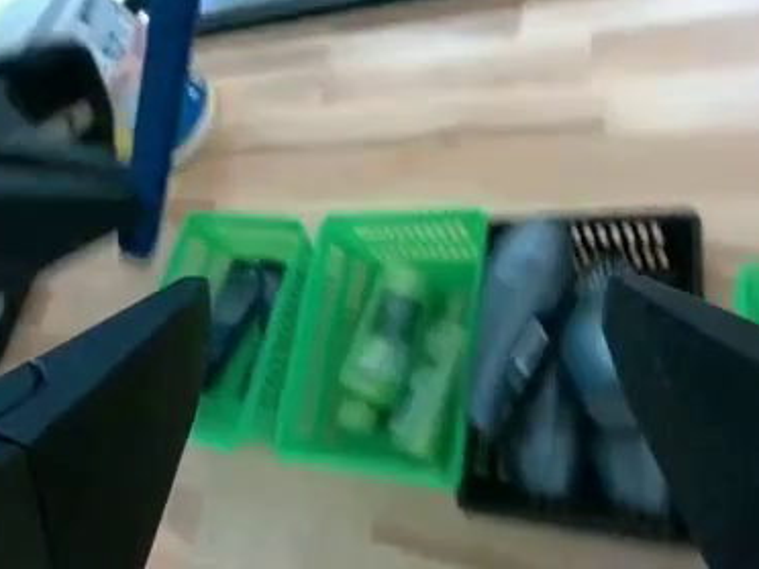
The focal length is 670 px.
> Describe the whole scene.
A blurry view looks down at a light wooden surface holding plastic baskets, some green and one black, with various items inside them. Dark gripper fingers reach in from both sides, and a blue strip and some dark parts fill the upper left.
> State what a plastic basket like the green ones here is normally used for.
It is normally used for storing and sorting small items.
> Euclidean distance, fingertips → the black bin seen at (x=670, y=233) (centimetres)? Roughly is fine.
27 cm
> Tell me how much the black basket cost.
I can't tell the black basket's price from a photo.
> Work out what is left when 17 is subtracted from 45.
Subtracting 17 from 45 leaves 28.
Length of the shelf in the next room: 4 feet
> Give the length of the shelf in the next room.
4 feet.
